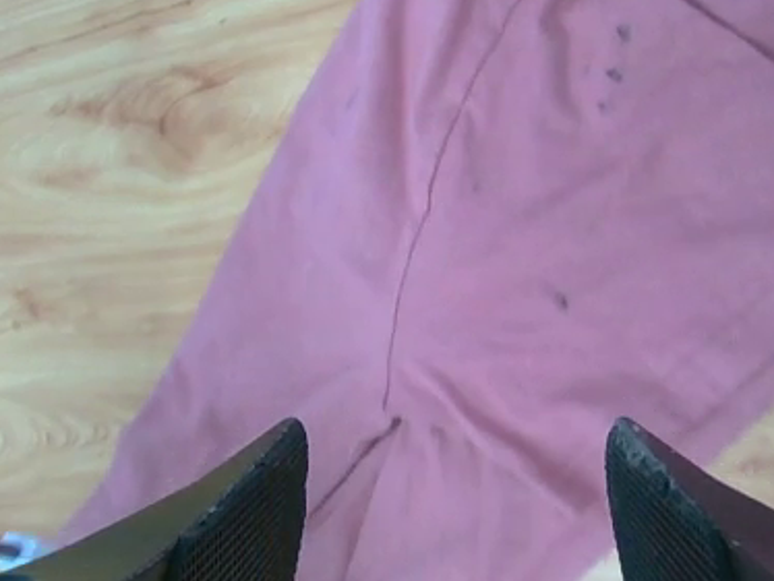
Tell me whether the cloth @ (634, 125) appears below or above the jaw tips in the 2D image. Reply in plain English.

In the 2D image, the cloth @ (634, 125) is above the jaw tips.

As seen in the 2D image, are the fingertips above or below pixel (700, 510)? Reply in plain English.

The fingertips appear above pixel (700, 510) in the 2D image.

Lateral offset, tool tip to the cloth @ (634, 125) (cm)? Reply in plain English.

Approximately 6.8 cm right.

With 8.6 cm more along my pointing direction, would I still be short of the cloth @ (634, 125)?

Yes.

